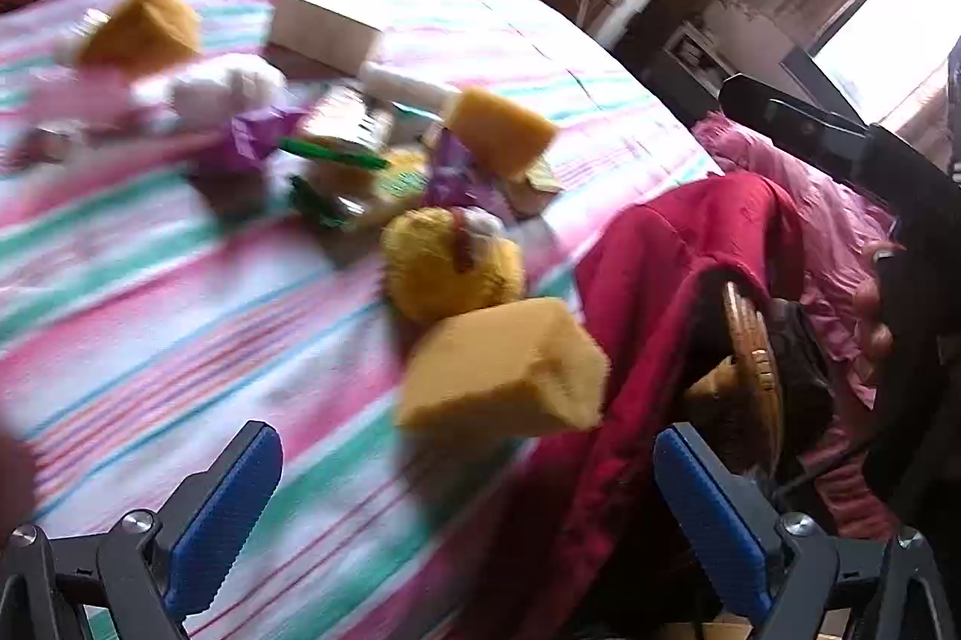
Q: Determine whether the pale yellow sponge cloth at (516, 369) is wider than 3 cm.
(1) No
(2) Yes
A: (2) Yes
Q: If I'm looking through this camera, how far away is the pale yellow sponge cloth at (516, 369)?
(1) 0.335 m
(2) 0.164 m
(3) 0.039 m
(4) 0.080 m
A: (2) 0.164 m
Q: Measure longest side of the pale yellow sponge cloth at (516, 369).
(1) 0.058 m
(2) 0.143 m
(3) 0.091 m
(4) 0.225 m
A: (3) 0.091 m
